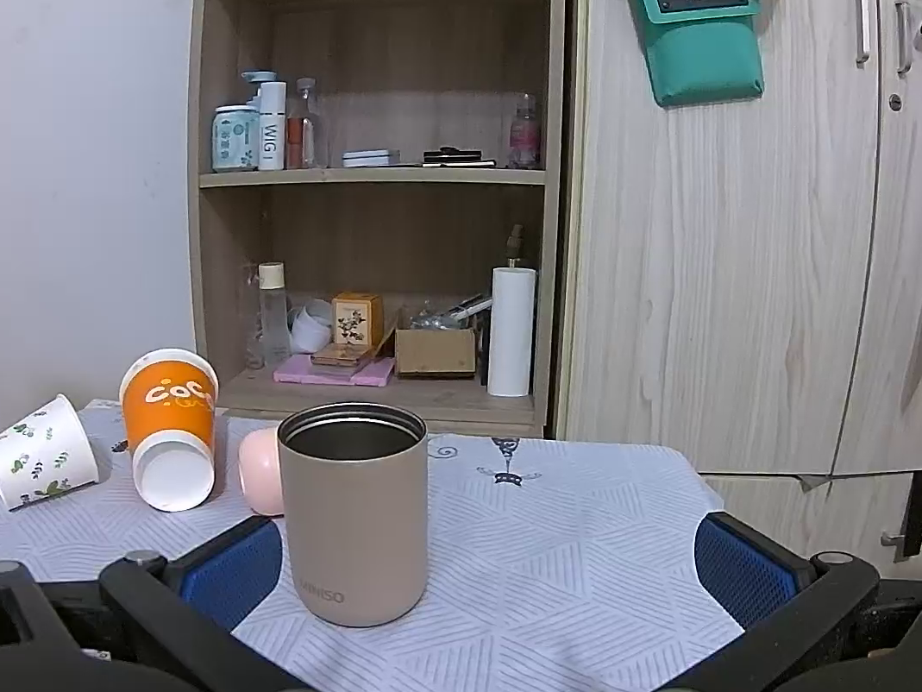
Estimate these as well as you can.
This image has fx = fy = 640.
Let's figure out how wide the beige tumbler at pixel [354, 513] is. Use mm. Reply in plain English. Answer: The estimated width of the beige tumbler at pixel [354, 513] is 70 millimetres.
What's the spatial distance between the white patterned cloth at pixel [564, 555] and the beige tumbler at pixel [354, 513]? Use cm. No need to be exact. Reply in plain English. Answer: The white patterned cloth at pixel [564, 555] and the beige tumbler at pixel [354, 513] sit about 16 centimetres from each other.
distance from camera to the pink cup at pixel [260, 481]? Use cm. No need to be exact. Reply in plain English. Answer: Seen from the camera, the pink cup at pixel [260, 481] lies at a depth of 39 centimetres.
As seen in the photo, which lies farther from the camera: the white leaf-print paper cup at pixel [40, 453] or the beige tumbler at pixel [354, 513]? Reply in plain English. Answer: Of the white leaf-print paper cup at pixel [40, 453] and the beige tumbler at pixel [354, 513], the one sitting further away is the white leaf-print paper cup.
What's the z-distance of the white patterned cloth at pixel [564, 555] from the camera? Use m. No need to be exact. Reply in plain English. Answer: The white patterned cloth at pixel [564, 555] is at a depth of 0.39 metres.
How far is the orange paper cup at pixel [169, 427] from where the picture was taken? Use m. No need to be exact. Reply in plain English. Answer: The depth of the orange paper cup at pixel [169, 427] is 0.41 metres.
